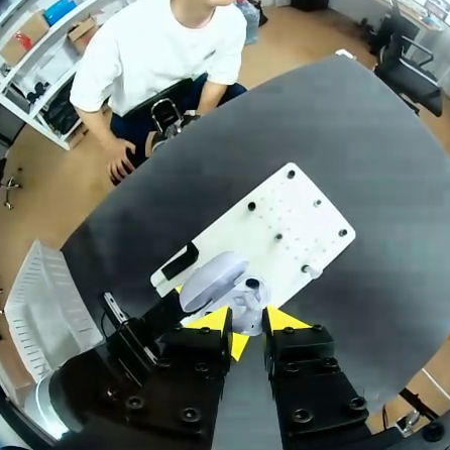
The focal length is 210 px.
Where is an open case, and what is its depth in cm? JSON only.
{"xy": [244, 300], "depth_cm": 11.7}
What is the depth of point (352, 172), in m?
0.33
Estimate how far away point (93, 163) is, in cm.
119.5
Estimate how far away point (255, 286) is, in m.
0.12
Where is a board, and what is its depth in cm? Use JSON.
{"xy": [276, 224], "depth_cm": 31.6}
